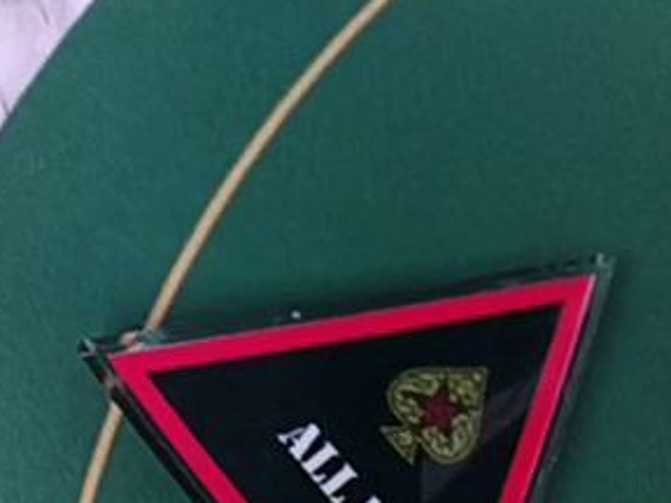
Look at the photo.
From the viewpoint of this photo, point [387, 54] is 11.6 cm away.
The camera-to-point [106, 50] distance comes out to 11.7 cm.
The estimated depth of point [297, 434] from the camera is 9.5 cm.
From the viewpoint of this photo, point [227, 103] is 11.5 cm away.
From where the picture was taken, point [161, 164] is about 11.3 cm away.
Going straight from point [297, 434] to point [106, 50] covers 6.5 cm.
